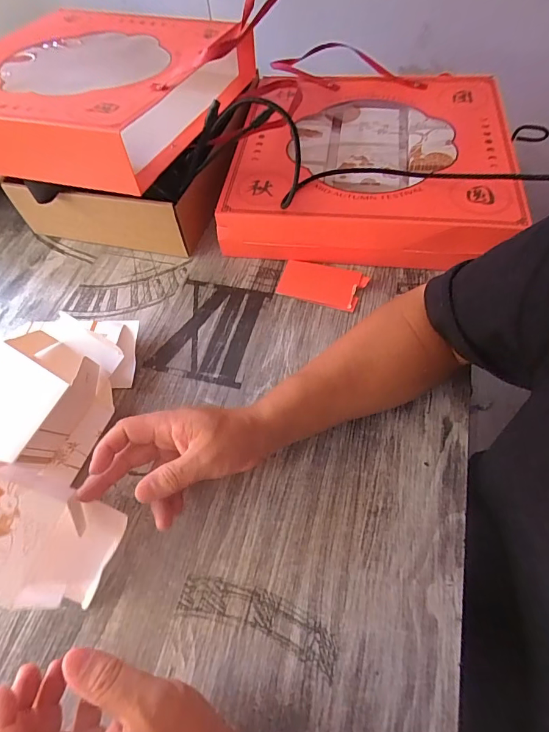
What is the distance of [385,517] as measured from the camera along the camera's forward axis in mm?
380

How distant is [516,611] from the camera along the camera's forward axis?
0.362 m

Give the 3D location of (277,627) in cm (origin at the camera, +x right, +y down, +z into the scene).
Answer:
(0.2, 21.6, 34.1)

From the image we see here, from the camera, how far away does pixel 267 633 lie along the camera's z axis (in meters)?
0.340

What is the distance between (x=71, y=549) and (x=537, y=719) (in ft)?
1.298

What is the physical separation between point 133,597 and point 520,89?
1.502 m

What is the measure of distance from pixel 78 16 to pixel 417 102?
21.53 inches

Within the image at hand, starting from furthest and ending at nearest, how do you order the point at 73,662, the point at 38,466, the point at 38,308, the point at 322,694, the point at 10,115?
the point at 38,308 > the point at 10,115 > the point at 38,466 > the point at 322,694 > the point at 73,662

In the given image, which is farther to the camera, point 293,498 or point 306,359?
point 306,359

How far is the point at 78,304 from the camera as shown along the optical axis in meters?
0.541

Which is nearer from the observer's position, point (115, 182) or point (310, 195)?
point (115, 182)

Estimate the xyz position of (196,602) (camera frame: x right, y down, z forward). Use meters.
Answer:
(-0.067, 0.204, 0.355)

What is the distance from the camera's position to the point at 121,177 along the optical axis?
0.450 m

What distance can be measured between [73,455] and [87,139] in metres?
0.324

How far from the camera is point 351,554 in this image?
0.365m

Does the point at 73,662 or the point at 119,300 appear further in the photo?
the point at 119,300

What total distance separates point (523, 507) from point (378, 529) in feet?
0.414

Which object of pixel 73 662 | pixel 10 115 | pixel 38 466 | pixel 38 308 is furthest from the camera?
pixel 38 308

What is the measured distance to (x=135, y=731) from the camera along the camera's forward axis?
0.754 feet

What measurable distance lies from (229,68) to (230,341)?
46.6 cm

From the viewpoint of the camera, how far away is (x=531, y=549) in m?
0.354

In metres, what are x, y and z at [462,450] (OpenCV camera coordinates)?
(0.185, 0.083, 0.408)

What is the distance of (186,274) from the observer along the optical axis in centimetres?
55.7
